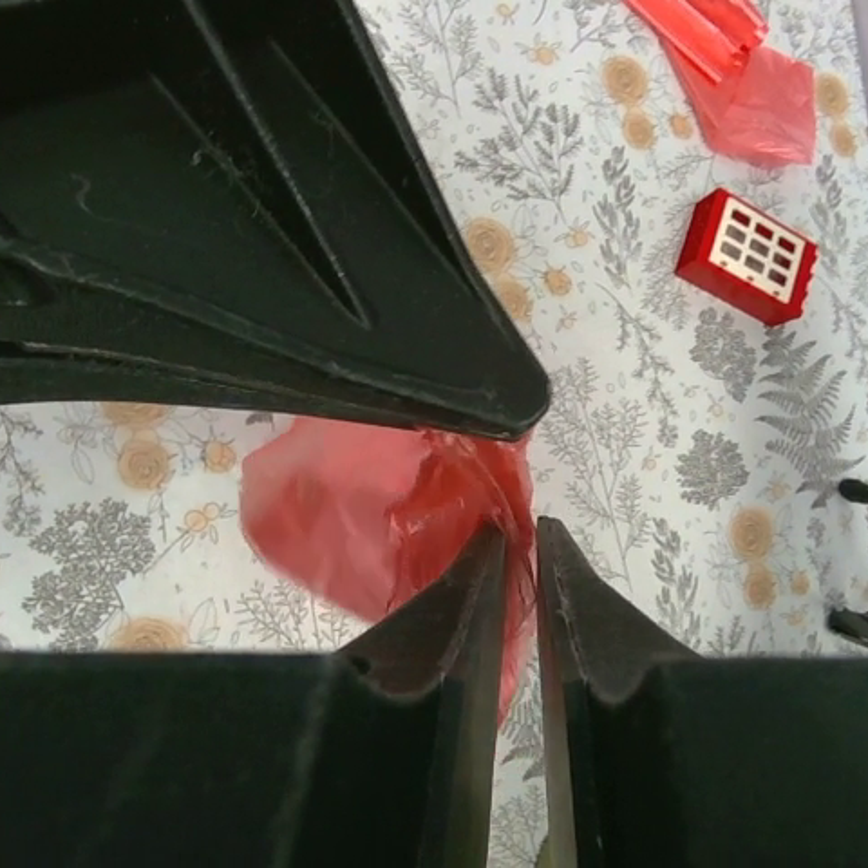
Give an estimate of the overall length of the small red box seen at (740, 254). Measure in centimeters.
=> 10.2
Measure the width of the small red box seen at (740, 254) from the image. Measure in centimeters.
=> 6.9
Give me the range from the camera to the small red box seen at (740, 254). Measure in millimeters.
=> 520
